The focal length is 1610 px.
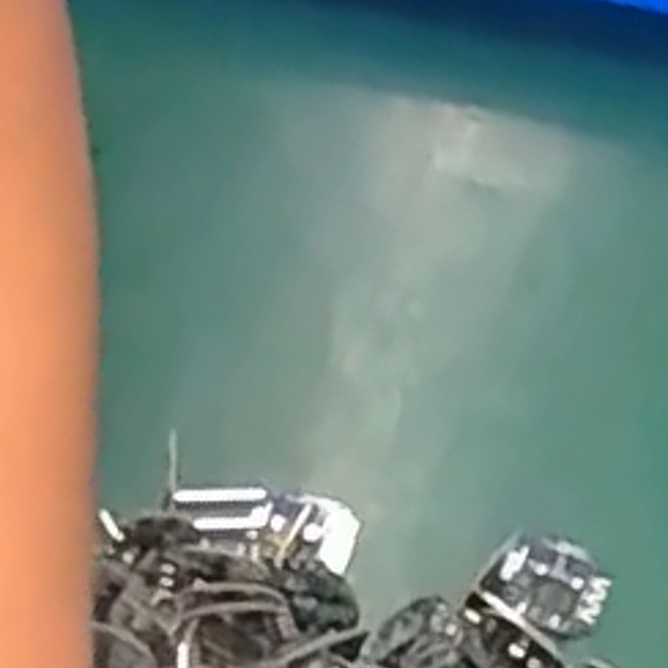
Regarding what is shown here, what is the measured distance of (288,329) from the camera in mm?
395

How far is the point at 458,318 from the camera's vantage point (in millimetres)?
400

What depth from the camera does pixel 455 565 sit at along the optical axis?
0.360m

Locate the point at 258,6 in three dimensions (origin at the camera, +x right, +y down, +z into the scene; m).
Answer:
(-0.021, -0.092, 0.468)

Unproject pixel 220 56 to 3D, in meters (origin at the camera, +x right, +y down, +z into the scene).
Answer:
(-0.031, -0.076, 0.452)

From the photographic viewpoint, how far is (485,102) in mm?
455

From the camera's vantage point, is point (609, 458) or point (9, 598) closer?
point (9, 598)

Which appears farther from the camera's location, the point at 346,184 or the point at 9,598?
the point at 346,184

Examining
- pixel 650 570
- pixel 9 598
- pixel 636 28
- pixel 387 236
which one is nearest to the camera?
pixel 9 598

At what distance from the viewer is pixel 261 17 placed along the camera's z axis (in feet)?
1.531

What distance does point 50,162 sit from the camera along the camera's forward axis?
0.981 ft

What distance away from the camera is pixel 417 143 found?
439mm

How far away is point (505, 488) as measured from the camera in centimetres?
37.1

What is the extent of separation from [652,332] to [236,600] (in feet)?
0.440

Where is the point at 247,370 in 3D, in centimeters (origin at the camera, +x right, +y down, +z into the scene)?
(-2.1, 0.9, 38.6)

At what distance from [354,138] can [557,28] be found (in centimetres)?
7.3

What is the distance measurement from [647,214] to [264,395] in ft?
0.386

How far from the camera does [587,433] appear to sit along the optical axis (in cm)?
38.1

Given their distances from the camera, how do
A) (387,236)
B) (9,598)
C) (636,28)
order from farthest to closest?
1. (636,28)
2. (387,236)
3. (9,598)

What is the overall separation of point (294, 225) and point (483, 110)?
0.073 m

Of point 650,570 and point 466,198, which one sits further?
point 466,198

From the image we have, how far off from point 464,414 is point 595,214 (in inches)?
2.97

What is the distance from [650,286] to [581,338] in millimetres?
26
